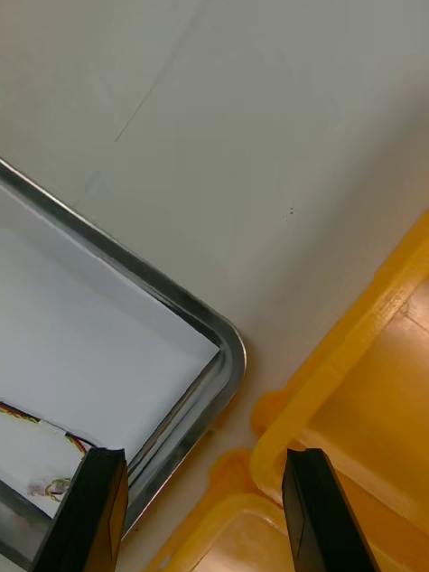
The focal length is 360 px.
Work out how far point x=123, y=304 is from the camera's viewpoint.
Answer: 28.0 centimetres
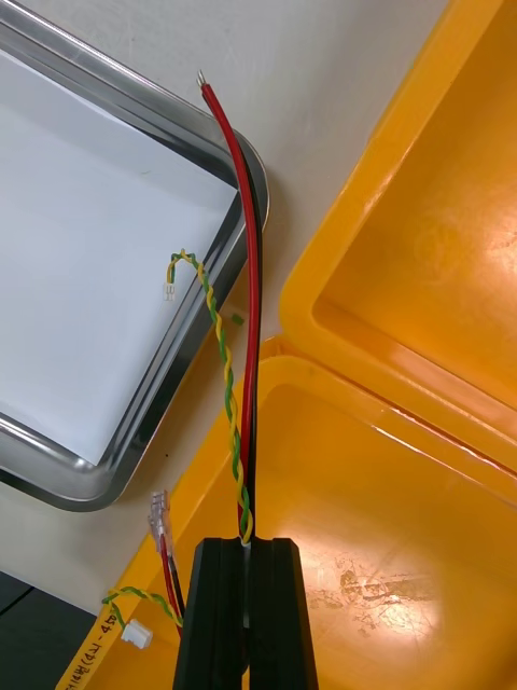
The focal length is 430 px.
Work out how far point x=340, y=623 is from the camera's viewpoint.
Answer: 32.8 centimetres
